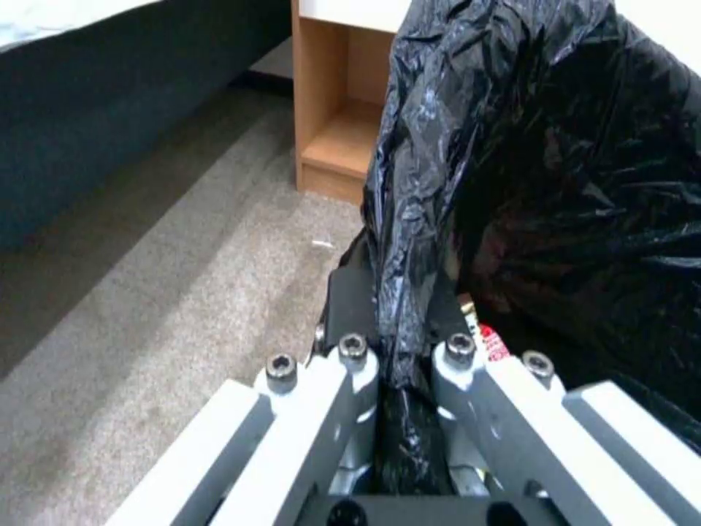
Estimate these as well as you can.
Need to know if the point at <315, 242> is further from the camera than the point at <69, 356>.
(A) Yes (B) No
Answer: A
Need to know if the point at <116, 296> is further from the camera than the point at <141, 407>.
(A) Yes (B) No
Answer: A
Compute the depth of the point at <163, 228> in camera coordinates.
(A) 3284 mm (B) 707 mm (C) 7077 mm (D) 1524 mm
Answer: B
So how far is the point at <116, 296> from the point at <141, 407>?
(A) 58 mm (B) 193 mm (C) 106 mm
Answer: B
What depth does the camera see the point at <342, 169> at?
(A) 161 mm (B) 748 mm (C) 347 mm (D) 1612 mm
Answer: B
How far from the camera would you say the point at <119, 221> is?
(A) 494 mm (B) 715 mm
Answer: B
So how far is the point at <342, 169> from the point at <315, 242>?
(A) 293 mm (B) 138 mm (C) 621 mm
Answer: B
